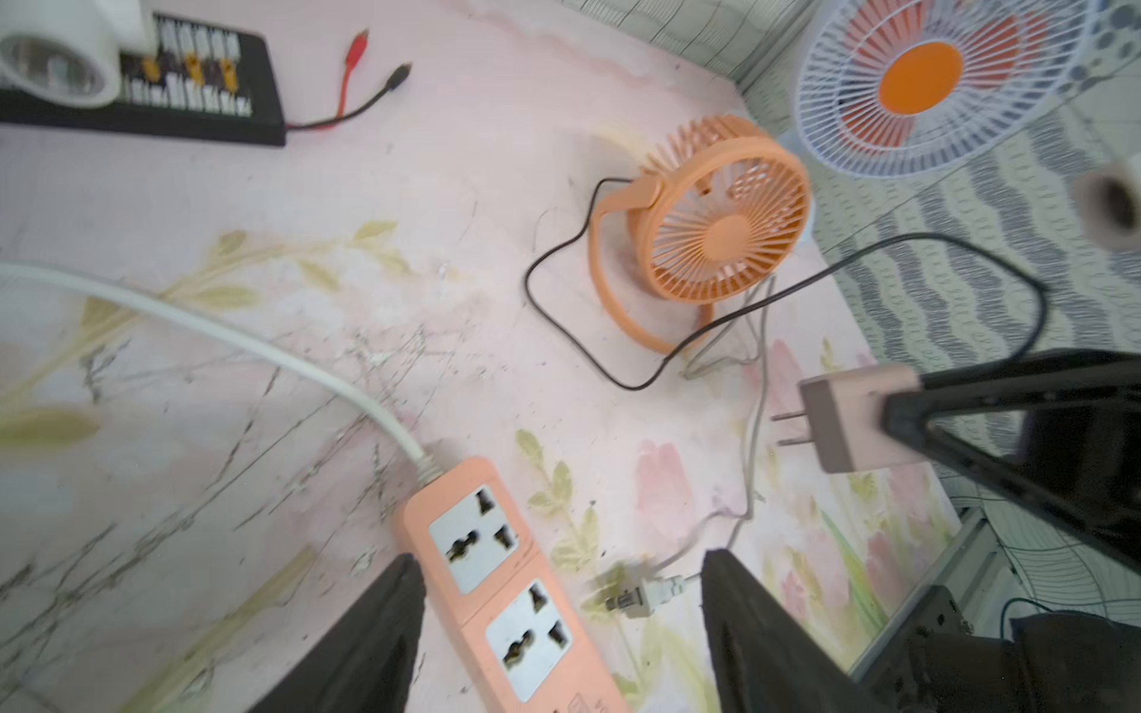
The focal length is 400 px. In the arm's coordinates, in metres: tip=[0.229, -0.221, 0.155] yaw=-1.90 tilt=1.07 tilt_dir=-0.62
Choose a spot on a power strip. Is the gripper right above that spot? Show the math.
Power strip: at (497, 595)
Where the gripper would land: (449, 585)
Offset right in the picture ≈ 0.022 m
Offset up in the picture ≈ -0.004 m
Picture right, in the arm's axes = (cos(yaw), sin(yaw)) = (cos(-1.90), sin(-1.90)) = (-0.323, -0.946)
Picture up, in the arm's axes = (-sin(yaw), cos(yaw)) = (0.946, -0.323)
Move = offset right × picture right + offset up × picture up = 0.022 × (-0.323, -0.946) + (-0.004) × (0.946, -0.323) = (-0.011, -0.020) m
New position = tip + move = (0.229, -0.221) + (-0.011, -0.020) = (0.218, -0.241) m
Length of the move = √((-0.011)² + (-0.020)²) = 0.023 m
Lined up (within 0.02 m)? 0.023 ≥ 0.02, so no
